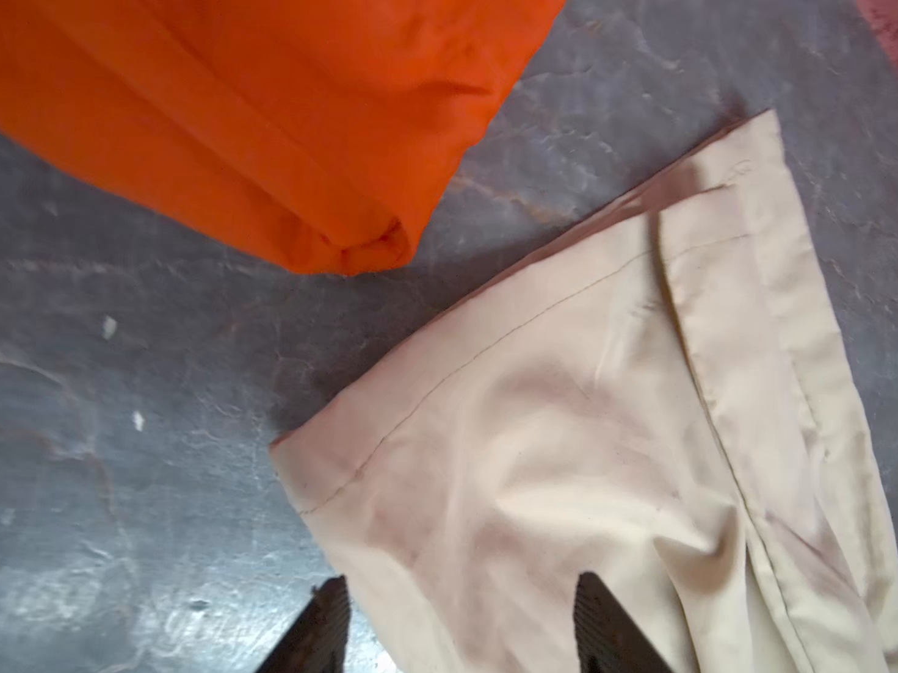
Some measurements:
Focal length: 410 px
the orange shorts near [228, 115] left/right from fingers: left: 6.2 centimeters
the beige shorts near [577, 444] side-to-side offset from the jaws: right: 5.4 centimeters
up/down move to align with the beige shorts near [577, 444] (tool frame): down: 2.6 centimeters
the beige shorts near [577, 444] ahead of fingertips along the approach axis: 8.9 centimeters
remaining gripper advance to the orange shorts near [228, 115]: 6.9 centimeters
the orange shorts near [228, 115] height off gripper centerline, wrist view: up: 9.4 centimeters
